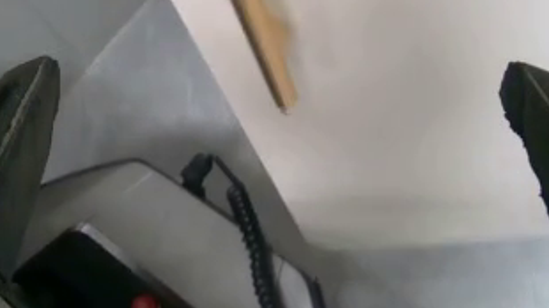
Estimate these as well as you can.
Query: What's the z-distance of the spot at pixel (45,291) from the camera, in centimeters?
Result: Approx. 86.2 centimeters.
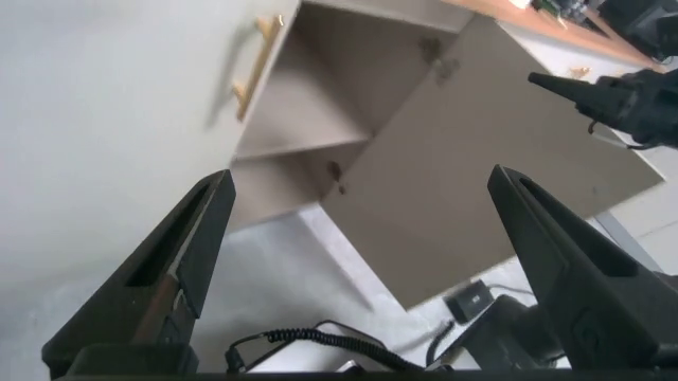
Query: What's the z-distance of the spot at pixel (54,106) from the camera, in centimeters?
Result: Approx. 30.3 centimeters.
